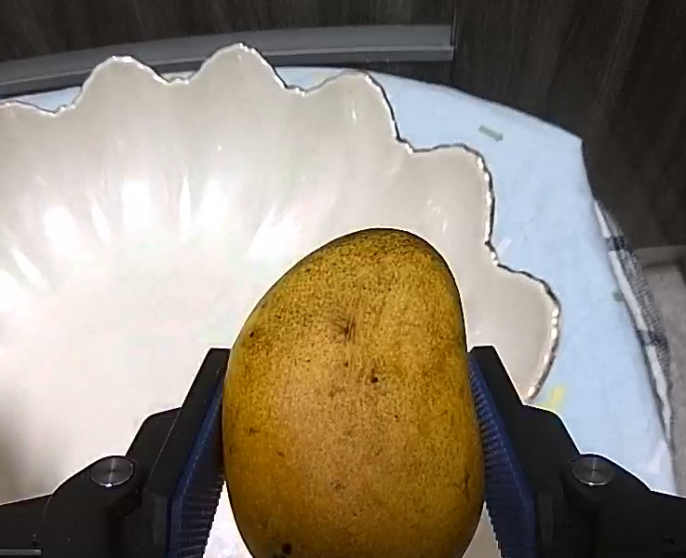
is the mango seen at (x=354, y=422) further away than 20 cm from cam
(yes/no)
no

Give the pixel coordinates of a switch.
I don't see any switch in this image.

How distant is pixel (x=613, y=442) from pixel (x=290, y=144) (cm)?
about 18 cm

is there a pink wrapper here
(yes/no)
no

